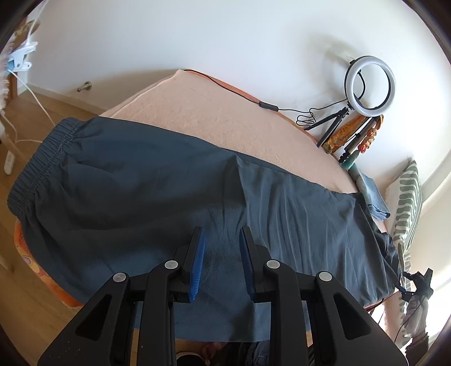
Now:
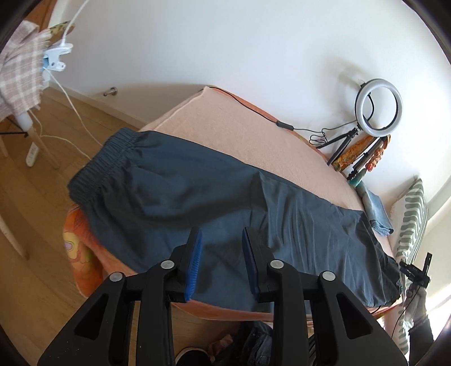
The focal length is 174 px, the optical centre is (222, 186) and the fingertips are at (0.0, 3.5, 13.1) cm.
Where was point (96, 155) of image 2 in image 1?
[33, 155]
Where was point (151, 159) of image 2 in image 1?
[93, 151]
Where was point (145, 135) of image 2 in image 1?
[88, 122]
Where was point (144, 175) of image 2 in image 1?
[83, 172]
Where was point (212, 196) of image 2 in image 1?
[171, 190]
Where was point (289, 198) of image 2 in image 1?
[275, 186]
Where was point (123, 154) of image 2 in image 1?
[61, 149]
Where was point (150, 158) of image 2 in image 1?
[92, 150]
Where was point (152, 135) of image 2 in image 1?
[95, 122]
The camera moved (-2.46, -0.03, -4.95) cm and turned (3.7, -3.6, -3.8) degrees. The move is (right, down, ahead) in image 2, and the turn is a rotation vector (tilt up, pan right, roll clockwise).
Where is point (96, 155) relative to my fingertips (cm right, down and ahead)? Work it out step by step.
Match in image 1: (33, 155)
Lens distortion: too large to triangulate
Depth ≈ 13.5 cm
Right of the camera ≈ -12.3 cm
Down from the camera ≈ -3.1 cm
From the fingertips = (right, down, depth) - fingertips = (-12.3, -3.1, 13.5) - (0.0, 3.5, 13.1) = (-12.3, -6.6, 0.4) cm
Is that point where the fingertips would close? no
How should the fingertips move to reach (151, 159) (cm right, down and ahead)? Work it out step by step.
Match in image 1: (93, 151)
Lens distortion: too large to triangulate
Depth ≈ 17.4 cm
Right of the camera ≈ -7.6 cm
Down from the camera ≈ -2.9 cm
From the fingertips = (right, down, depth) - fingertips = (-7.6, -2.9, 17.4) - (0.0, 3.5, 13.1) = (-7.6, -6.4, 4.3) cm
Is that point where the fingertips would close? no
